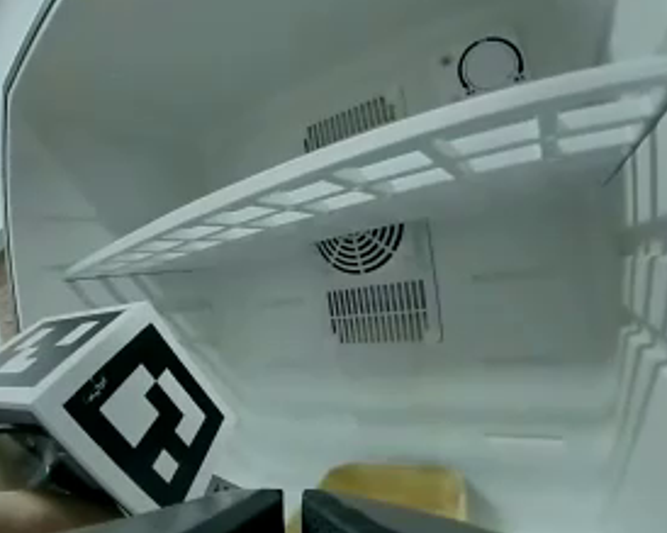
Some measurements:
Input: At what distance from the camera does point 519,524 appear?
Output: The depth is 24.7 cm.
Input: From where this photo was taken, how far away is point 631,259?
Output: It's 19.3 cm away.
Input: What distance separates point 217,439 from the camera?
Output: I'd say 13.3 cm.
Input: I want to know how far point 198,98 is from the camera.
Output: Approximately 28.7 cm.
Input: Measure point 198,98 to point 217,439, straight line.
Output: ~27.0 cm
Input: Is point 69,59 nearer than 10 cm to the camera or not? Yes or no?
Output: no
